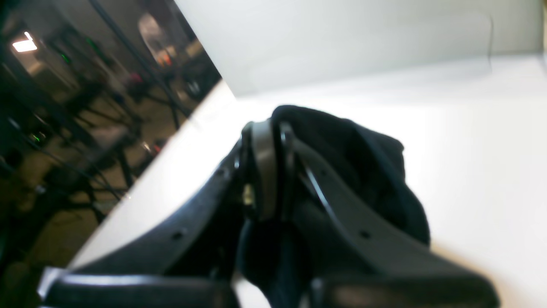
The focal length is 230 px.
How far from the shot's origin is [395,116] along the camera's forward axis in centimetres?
44.9

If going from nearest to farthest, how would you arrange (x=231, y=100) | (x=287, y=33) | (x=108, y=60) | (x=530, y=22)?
1. (x=530, y=22)
2. (x=287, y=33)
3. (x=231, y=100)
4. (x=108, y=60)

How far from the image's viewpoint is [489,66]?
1.451 feet

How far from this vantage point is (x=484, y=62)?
0.45 meters

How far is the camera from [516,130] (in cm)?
34.0

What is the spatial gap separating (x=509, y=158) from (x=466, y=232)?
0.13 m

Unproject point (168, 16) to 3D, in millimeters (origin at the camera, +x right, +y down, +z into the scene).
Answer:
(-756, -979, 1660)

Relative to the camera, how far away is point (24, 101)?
0.69 m

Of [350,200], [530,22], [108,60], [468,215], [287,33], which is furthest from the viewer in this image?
[108,60]

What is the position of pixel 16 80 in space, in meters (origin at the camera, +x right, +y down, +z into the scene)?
(-0.743, -0.213, 0.661)

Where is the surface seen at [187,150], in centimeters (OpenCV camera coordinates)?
(-24.9, -1.1, 67.4)

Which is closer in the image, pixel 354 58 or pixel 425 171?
pixel 425 171

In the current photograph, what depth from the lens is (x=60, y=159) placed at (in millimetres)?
770

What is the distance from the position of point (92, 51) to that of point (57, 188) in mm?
2863

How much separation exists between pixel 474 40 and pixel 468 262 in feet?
1.39

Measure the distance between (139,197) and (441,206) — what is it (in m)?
0.65

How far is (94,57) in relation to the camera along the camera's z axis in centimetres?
278.7

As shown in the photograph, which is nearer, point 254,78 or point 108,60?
point 254,78

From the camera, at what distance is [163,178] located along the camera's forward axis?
629 millimetres

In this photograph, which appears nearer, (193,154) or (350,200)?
(350,200)

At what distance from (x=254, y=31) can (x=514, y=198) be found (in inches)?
23.65

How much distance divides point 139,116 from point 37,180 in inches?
108.15

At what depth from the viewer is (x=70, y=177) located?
2.342 feet
